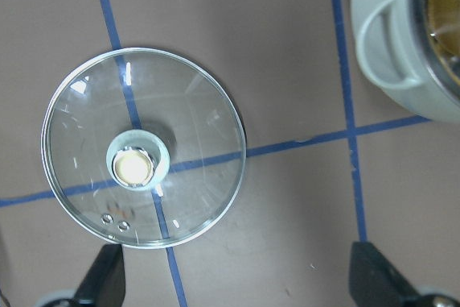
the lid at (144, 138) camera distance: 396 millimeters
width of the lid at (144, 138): 235 millimeters
